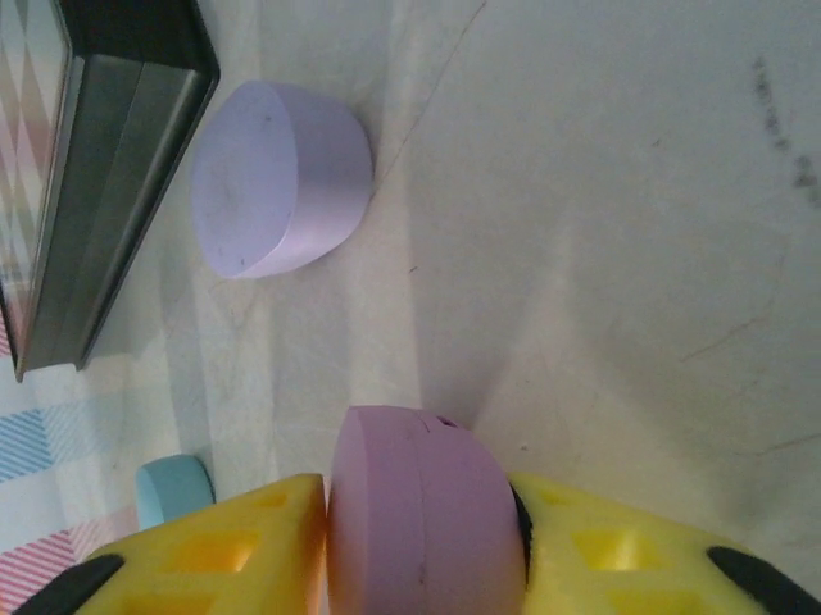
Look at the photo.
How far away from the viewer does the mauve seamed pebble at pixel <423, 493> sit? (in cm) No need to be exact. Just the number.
7
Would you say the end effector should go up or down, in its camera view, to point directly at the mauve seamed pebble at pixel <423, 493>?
up
